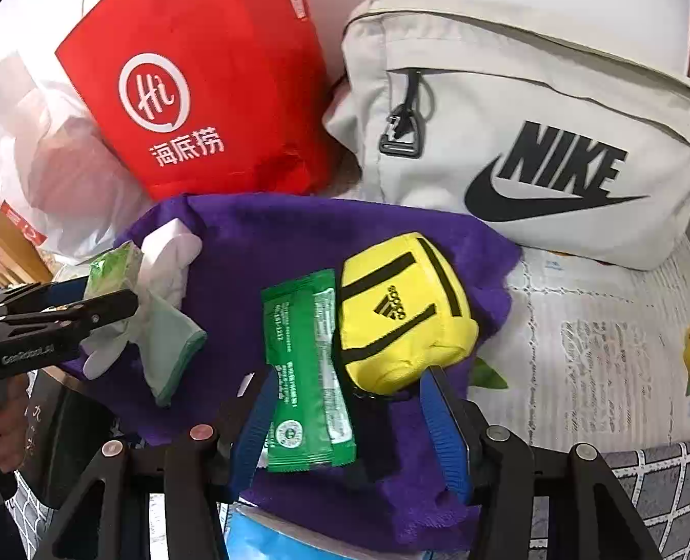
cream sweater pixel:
not in this picture
depth of the green sachet near column 307, row 368:
17.8 cm
estimated 3D distance, the surface at column 264, row 27 to the beige Nike bag near column 533, row 132:
19.5 cm
the yellow pouch camera depth:
17.2 cm
